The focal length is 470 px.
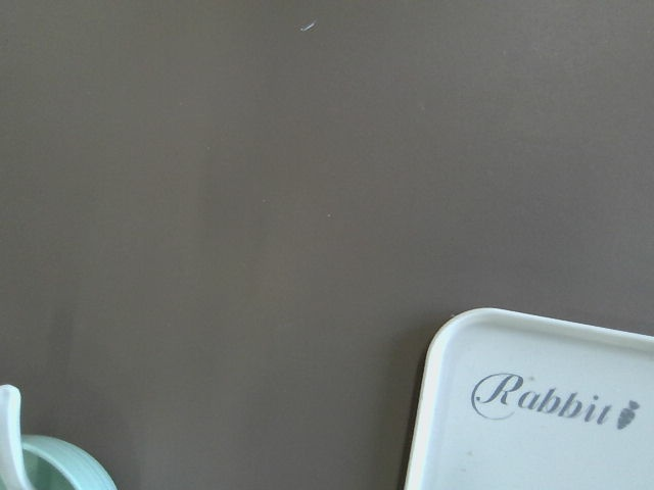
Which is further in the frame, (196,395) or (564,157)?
(196,395)

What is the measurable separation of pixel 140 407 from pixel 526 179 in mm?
283

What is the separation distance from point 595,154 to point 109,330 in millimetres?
324

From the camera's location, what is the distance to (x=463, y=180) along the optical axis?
0.286 m

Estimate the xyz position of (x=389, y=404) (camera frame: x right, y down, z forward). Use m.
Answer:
(0.037, 0.097, 0.283)

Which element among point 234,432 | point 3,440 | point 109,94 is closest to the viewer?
point 3,440

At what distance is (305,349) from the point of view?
29.4 cm

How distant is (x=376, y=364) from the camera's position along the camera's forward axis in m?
0.286

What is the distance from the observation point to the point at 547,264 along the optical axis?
27.4 centimetres

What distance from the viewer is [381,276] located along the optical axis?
0.950 feet

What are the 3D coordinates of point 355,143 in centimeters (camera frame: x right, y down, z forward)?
(1.7, -6.3, 29.9)

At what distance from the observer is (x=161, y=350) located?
0.310 meters

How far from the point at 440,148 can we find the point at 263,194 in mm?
116

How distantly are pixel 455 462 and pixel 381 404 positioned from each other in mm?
52

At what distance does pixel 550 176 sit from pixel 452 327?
0.106 meters

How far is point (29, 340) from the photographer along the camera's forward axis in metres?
0.327

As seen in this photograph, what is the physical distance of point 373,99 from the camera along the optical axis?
11.75 inches

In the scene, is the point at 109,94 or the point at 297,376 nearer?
the point at 297,376

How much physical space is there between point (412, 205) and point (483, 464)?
0.155 meters

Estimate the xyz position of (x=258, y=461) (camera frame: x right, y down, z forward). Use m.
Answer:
(-0.044, 0.136, 0.294)

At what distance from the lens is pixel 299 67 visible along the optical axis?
30.9cm

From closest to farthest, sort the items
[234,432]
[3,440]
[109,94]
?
[3,440]
[234,432]
[109,94]

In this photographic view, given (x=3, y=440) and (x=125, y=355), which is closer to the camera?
(x=3, y=440)
